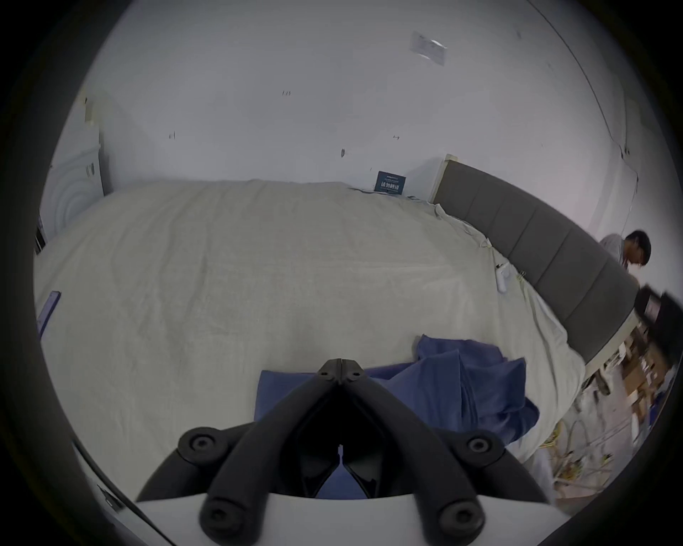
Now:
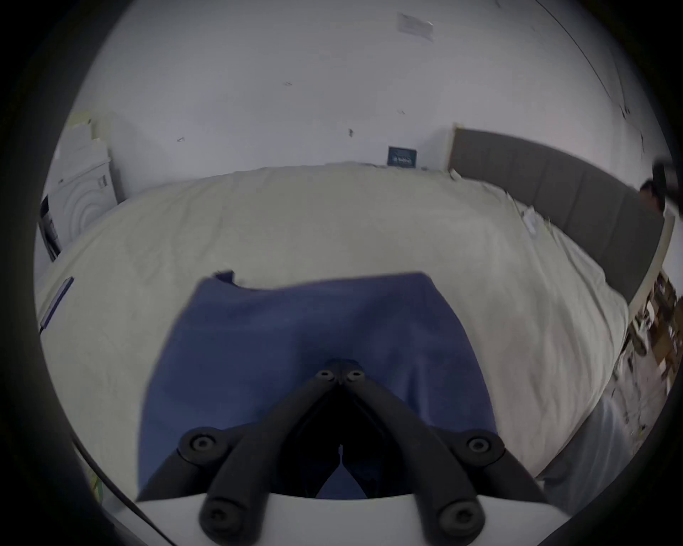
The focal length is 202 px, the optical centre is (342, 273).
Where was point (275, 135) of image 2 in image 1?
[267, 146]
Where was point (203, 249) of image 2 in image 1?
[196, 303]
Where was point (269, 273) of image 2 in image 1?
[260, 344]
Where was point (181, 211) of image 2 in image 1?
[168, 238]
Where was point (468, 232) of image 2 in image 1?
[438, 298]
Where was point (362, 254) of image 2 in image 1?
[339, 328]
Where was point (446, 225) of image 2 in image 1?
[419, 290]
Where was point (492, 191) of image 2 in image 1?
[473, 235]
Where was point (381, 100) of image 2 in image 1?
[378, 123]
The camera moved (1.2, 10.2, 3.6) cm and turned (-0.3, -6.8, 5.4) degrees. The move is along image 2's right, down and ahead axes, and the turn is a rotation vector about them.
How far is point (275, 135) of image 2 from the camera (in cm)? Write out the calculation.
In image 1: (267, 146)
Lens distortion: too large to triangulate
Depth by eye ≈ 86.6 cm
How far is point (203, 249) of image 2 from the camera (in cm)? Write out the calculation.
In image 1: (196, 303)
Lens distortion: too large to triangulate
Depth by eye ≈ 25.2 cm
